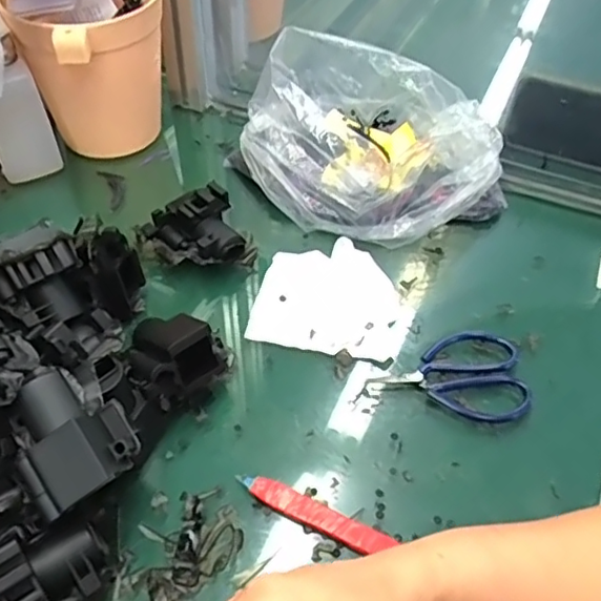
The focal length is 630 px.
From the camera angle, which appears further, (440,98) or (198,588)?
(440,98)

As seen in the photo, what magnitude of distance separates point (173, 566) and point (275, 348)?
6.93 inches

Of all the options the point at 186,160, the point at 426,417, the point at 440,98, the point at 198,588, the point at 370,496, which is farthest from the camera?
the point at 186,160

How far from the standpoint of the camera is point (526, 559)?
0.298 m

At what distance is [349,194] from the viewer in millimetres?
534

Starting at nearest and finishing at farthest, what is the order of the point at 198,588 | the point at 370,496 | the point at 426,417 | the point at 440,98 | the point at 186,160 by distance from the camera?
1. the point at 198,588
2. the point at 370,496
3. the point at 426,417
4. the point at 440,98
5. the point at 186,160

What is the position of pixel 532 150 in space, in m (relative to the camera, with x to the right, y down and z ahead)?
(0.239, -0.155, 0.646)

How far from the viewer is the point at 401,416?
17.36 inches

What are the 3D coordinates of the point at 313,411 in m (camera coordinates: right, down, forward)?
(0.009, 0.078, 0.442)

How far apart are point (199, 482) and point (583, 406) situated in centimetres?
27.7

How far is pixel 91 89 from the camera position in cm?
56.8

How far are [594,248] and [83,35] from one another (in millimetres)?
523

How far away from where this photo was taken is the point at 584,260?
26.17 inches

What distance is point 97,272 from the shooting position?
18.18 inches

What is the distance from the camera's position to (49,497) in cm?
32.9

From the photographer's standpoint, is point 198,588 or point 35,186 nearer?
point 198,588

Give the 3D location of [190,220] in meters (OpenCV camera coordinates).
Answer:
(-0.091, -0.067, 0.518)

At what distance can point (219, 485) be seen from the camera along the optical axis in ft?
1.328

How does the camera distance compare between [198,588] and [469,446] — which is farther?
[469,446]

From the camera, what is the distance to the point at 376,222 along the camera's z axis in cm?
55.6

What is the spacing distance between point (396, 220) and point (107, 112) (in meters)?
0.294

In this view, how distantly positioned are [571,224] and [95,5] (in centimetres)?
50.9

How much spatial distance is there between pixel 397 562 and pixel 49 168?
1.649ft
